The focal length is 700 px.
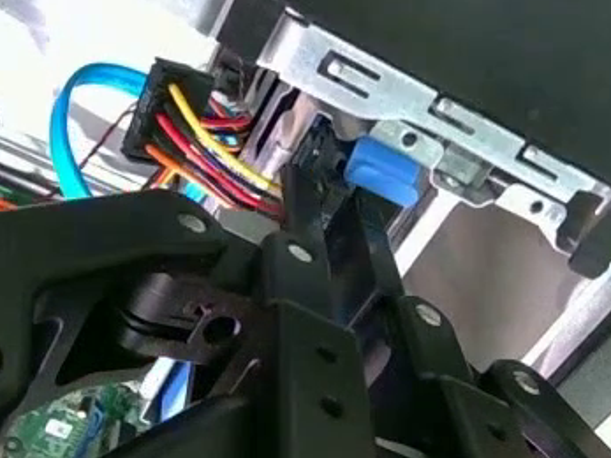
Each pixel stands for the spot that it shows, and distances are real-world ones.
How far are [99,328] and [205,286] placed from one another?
0.058 feet

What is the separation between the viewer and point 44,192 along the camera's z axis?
1.051 ft

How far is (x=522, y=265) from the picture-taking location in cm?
21.7

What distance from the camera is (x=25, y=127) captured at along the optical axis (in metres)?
0.31

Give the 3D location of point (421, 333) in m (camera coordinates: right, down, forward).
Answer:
(0.020, 0.018, 0.118)

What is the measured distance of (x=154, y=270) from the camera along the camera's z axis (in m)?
0.10

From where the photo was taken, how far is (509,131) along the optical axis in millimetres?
141

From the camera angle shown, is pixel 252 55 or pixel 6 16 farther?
pixel 6 16

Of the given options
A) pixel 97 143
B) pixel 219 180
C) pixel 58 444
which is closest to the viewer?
pixel 219 180

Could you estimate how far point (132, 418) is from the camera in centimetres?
35.5

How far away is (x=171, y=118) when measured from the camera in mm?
159

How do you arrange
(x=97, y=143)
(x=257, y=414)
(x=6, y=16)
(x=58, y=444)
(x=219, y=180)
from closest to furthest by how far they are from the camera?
1. (x=257, y=414)
2. (x=219, y=180)
3. (x=6, y=16)
4. (x=97, y=143)
5. (x=58, y=444)

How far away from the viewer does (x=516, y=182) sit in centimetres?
16.1

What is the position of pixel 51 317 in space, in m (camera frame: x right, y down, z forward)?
(-0.034, 0.012, 0.091)

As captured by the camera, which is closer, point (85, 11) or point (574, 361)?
point (574, 361)

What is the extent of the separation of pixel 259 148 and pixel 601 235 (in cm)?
8.8

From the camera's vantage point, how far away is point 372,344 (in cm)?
12.3

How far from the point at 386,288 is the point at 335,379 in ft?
0.14

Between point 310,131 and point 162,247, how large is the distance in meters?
0.07

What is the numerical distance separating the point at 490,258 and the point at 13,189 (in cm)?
21.5

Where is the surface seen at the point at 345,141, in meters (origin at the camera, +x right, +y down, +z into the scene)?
(0.009, -0.020, 0.160)

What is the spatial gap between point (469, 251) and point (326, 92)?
0.15 m

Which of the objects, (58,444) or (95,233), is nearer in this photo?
(95,233)
